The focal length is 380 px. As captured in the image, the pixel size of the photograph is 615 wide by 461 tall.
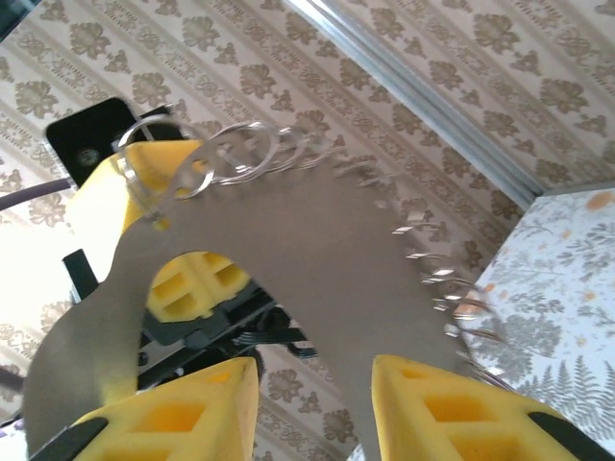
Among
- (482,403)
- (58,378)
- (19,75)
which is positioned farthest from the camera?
(19,75)

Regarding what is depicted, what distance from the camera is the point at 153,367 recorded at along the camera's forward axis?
0.16 m

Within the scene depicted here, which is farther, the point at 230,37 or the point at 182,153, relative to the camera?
the point at 230,37

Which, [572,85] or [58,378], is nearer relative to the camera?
[58,378]

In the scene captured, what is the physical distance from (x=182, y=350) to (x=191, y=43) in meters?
0.69

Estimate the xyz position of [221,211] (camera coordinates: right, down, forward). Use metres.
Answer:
(-0.024, -0.005, 0.103)

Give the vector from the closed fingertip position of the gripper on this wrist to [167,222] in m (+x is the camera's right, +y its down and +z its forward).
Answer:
(-0.040, -0.038, 0.008)

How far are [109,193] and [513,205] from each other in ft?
2.75

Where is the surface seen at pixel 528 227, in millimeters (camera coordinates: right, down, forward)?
(399, -6, 682)

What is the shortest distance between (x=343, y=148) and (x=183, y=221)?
0.66 metres

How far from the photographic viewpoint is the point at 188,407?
71 mm

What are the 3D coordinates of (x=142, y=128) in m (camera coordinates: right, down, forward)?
(-0.083, -0.050, 0.184)

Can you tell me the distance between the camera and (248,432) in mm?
84

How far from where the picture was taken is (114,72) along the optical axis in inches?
26.67

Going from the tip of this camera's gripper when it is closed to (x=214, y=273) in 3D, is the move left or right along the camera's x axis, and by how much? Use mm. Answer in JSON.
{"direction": "left", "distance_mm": 34}

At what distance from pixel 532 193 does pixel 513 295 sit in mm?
275

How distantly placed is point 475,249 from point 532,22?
0.43 meters

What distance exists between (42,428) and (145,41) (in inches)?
29.48

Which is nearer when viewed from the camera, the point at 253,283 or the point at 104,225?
the point at 104,225

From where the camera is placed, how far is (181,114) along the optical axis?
696 millimetres

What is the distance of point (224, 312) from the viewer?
14.6 centimetres

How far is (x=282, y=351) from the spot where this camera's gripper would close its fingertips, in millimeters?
660

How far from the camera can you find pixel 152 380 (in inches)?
6.24

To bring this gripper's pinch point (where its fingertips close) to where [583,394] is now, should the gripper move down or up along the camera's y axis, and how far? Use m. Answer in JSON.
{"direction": "down", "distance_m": 0.139}

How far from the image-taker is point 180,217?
102mm

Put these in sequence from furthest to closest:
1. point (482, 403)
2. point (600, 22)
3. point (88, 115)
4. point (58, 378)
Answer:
1. point (600, 22)
2. point (88, 115)
3. point (58, 378)
4. point (482, 403)

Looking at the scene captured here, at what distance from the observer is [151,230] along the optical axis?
101mm
